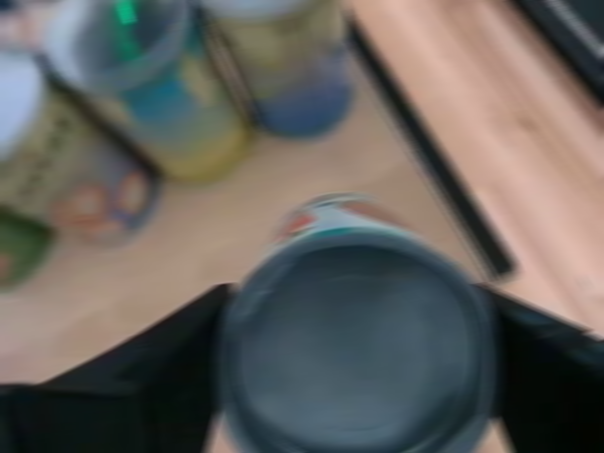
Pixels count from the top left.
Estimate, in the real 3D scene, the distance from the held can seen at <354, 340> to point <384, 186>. approx. 16.2 cm
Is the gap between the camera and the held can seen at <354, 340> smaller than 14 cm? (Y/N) Y
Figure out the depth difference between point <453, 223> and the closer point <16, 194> approx. 4.4 cm
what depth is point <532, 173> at approx. 37.0 cm
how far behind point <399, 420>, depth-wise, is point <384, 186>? approx. 14.9 cm
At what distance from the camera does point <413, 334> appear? approx. 8.4 cm
